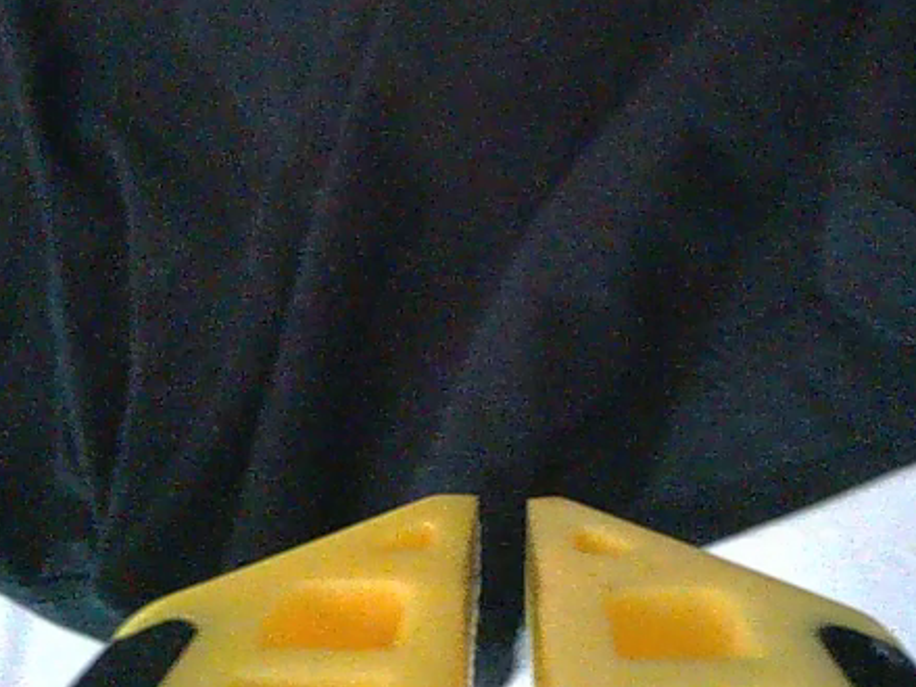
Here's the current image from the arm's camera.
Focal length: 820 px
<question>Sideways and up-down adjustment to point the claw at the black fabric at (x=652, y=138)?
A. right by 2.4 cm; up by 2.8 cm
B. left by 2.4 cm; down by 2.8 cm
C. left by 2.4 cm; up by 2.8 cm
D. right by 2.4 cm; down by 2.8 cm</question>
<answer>A.</answer>
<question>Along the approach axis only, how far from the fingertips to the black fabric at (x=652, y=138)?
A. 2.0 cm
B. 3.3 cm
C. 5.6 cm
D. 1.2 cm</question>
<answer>C.</answer>
